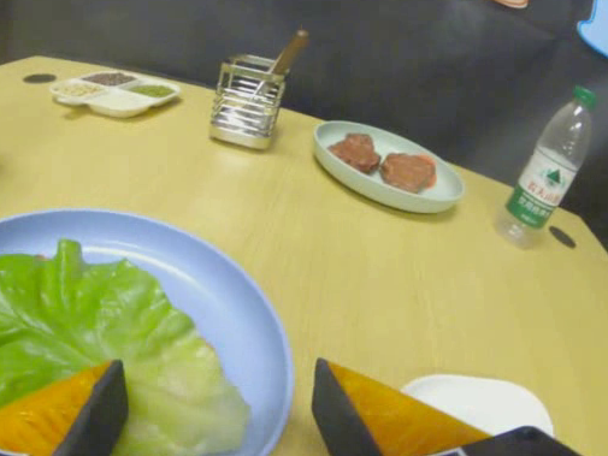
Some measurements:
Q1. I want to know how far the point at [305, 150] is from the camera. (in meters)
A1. 0.539

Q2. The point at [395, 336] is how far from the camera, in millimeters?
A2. 278

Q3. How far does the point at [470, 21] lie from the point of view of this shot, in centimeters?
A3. 61.2

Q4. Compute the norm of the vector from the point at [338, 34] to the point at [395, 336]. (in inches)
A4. 25.3

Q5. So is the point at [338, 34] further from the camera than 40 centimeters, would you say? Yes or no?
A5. yes

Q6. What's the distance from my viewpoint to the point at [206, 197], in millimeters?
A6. 373

